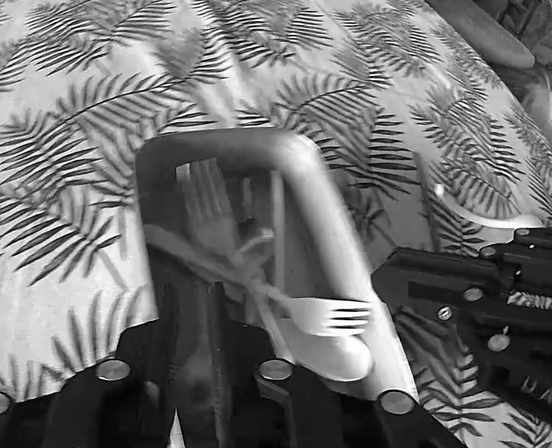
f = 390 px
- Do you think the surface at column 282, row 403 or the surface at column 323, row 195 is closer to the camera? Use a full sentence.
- Comparing the surface at column 282, row 403 with the surface at column 323, row 195, the nearer to the camera is the surface at column 282, row 403.
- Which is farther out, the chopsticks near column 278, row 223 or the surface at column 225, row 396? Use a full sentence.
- Of the chopsticks near column 278, row 223 and the surface at column 225, row 396, the more remote from the camera is the chopsticks near column 278, row 223.
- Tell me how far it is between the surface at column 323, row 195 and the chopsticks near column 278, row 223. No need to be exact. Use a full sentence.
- The vector from the surface at column 323, row 195 to the chopsticks near column 278, row 223 has a length of 37mm.
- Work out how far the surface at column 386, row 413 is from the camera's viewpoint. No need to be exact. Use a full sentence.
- The distance from the camera to the surface at column 386, row 413 is 73mm.
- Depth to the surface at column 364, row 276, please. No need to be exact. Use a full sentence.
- The depth of the surface at column 364, row 276 is 220mm.
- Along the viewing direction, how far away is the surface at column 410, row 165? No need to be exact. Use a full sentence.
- The image puts the surface at column 410, row 165 at a depth of 361mm.
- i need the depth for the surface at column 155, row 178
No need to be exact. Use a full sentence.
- The z-distance from the camera to the surface at column 155, row 178 is 234mm.
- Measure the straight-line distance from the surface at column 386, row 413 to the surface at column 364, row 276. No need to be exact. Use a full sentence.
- Going straight from the surface at column 386, row 413 to the surface at column 364, row 276 covers 150mm.
